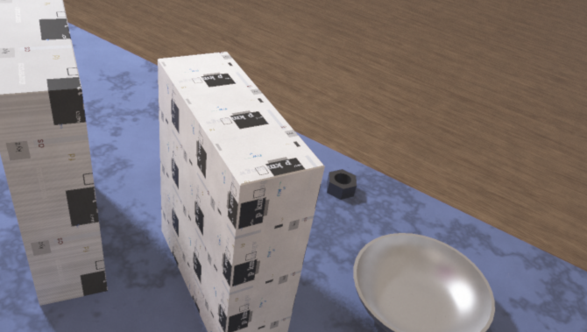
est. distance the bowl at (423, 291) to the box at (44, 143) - 360 millimeters
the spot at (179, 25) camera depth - 2425 millimeters
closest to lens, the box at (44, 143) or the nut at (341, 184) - the box
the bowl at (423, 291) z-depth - 511 millimeters
